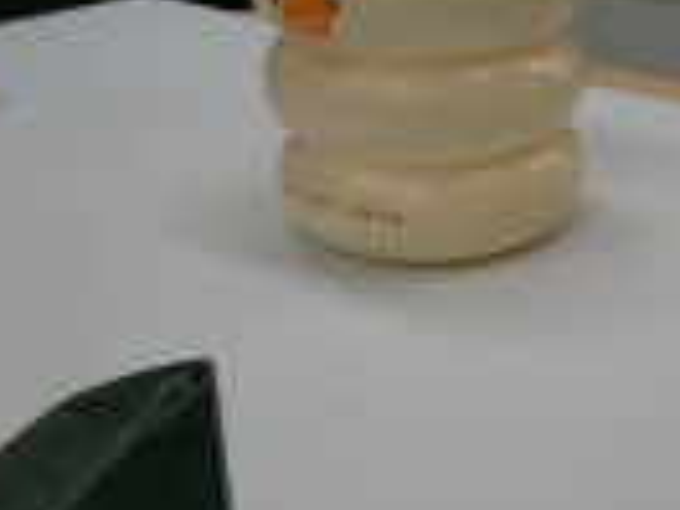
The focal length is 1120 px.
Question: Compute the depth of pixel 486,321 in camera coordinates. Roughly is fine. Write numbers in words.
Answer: thirty-two centimetres

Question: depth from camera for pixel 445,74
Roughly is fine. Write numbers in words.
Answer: thirty-three centimetres

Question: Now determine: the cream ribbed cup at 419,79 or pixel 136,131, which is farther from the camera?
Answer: pixel 136,131

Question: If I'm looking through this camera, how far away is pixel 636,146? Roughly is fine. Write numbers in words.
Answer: forty-five centimetres

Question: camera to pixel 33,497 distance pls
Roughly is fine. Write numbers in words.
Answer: eight centimetres

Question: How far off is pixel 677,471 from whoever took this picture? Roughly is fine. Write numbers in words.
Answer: twenty-five centimetres

